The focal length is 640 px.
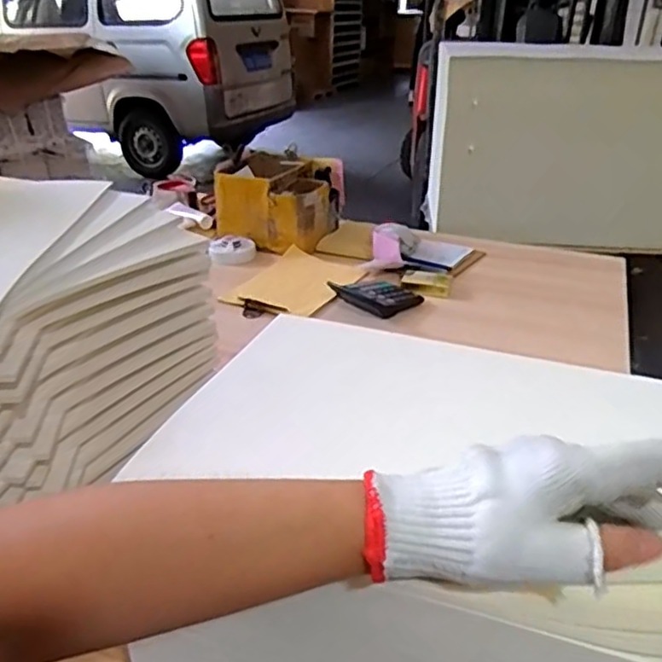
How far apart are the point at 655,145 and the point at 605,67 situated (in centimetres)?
31.8

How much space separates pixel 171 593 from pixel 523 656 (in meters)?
0.168

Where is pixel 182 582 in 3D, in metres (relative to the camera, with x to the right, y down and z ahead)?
(-0.066, 0.112, 0.286)

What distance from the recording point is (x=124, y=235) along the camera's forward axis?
2.015 feet

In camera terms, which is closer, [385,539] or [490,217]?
[385,539]

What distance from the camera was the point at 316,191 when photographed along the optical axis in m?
1.259

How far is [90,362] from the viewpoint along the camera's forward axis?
0.561 metres

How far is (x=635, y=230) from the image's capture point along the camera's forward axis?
2301 millimetres

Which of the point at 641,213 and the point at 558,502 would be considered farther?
the point at 641,213

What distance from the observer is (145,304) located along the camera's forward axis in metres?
0.608

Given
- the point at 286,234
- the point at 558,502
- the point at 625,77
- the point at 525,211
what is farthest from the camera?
the point at 525,211

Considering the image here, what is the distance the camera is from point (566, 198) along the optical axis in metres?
2.326

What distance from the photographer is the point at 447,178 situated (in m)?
2.348

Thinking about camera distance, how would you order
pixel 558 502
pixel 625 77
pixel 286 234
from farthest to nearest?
1. pixel 625 77
2. pixel 286 234
3. pixel 558 502

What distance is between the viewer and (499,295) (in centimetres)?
112.3

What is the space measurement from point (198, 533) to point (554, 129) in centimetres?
225.4

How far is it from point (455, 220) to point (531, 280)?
126.3cm

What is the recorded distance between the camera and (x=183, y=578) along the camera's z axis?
28.5cm

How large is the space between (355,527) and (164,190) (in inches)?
48.99

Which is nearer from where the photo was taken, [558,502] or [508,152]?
[558,502]

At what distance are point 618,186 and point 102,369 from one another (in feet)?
7.071

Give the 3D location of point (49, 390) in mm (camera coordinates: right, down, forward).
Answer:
(-226, 48, 517)

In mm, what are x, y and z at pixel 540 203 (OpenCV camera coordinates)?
(766, -467, 2350)
